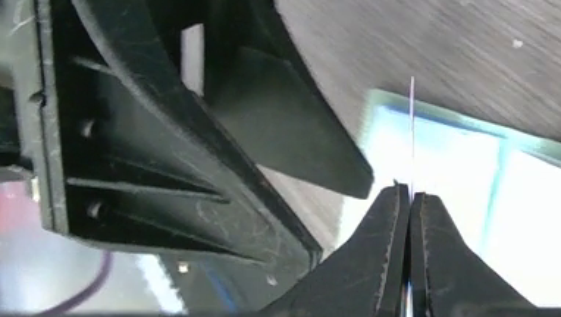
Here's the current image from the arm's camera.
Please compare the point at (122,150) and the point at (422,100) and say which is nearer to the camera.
point at (122,150)
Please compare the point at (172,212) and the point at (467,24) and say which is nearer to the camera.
point at (172,212)
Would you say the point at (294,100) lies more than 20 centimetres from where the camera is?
Yep.
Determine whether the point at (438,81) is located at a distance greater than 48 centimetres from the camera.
Nope.
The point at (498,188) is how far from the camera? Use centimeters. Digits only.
24.4
